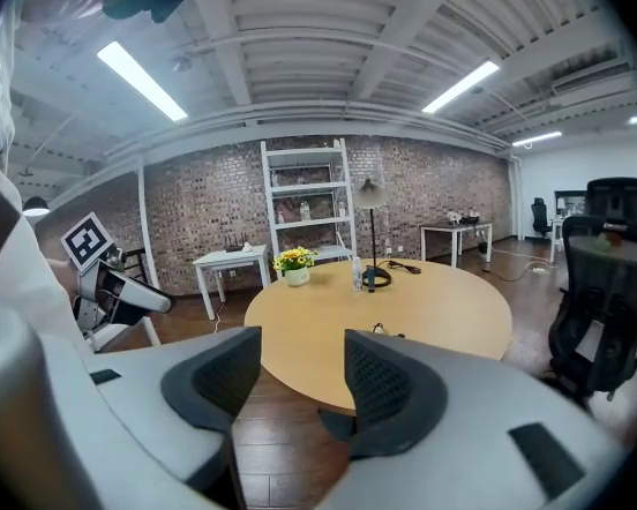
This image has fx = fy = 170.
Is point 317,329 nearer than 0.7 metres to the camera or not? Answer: Yes
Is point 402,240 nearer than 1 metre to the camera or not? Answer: No
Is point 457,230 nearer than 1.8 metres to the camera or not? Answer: No
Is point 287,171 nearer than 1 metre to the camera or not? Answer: No
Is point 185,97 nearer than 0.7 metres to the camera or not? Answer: No
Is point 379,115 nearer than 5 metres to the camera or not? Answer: Yes
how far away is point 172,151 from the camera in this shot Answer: 2.01 metres or so.
